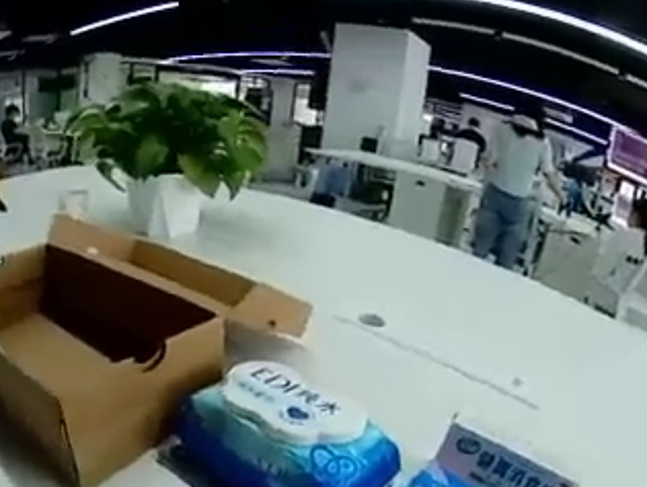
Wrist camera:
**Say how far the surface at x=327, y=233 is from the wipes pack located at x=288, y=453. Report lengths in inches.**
30.0 inches

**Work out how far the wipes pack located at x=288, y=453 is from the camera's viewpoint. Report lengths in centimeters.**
23.7 centimeters

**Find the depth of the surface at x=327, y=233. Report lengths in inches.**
38.8 inches

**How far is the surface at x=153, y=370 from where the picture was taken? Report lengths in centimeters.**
27.0 centimeters

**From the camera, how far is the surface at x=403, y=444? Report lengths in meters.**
0.350 meters

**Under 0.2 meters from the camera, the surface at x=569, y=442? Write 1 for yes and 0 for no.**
0

